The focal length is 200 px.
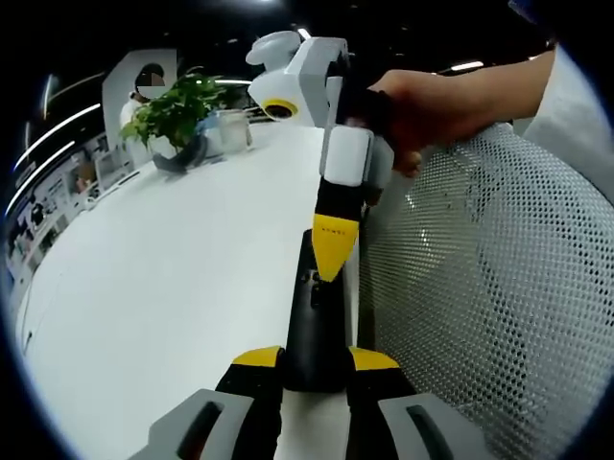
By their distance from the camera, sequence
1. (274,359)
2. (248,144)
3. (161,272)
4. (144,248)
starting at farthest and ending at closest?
(248,144) → (144,248) → (161,272) → (274,359)

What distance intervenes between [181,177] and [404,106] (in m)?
0.523

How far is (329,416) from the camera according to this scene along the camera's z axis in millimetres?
90

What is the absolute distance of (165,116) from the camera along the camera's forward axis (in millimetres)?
377

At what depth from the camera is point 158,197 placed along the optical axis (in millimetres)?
336

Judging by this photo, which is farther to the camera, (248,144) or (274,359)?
(248,144)

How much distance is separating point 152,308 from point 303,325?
0.159 meters

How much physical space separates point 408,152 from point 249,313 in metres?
0.168

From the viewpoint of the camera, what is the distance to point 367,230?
0.204m

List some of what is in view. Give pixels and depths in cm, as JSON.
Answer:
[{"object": "remote", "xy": [317, 327], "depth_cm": 11.6}, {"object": "white table", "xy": [163, 288], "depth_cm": 16.3}]

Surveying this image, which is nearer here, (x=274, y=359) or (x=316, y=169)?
(x=274, y=359)

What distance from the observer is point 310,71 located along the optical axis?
8.5 cm

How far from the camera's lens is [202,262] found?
0.193 meters

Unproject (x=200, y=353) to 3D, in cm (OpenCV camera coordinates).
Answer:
(-8.9, 8.2, 12.0)

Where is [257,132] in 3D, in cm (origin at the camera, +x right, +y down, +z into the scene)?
(-27.8, -51.9, 80.4)

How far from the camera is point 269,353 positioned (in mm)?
91

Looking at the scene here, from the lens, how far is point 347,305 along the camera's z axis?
0.151 m

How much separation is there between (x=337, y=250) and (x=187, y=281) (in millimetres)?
158
